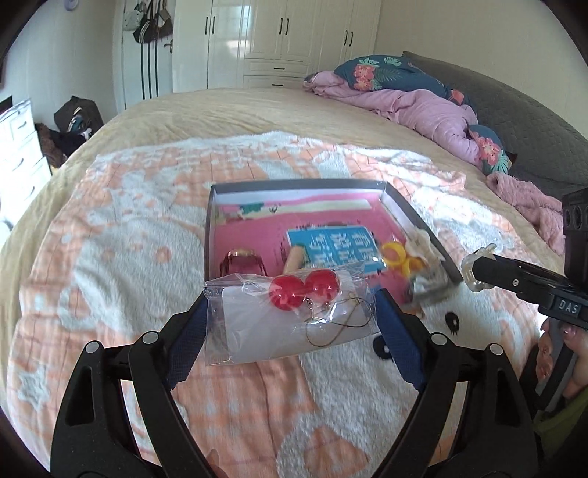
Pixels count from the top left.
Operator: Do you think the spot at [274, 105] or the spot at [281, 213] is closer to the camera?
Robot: the spot at [281, 213]
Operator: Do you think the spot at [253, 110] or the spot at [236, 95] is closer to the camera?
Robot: the spot at [253, 110]
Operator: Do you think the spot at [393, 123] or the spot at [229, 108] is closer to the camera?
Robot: the spot at [229, 108]
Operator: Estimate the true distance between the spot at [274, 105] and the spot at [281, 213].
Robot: about 0.818 meters
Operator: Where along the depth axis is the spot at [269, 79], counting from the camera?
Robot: about 2.096 meters
